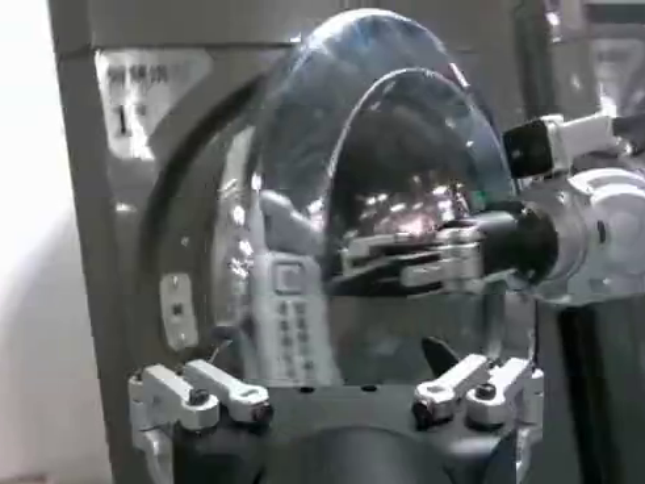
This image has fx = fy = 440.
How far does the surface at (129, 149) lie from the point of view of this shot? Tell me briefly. Estimated at 477 mm.
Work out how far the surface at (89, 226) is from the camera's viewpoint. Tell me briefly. It's about 478 mm away.
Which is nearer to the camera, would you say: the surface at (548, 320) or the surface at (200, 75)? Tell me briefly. That's the surface at (200, 75).
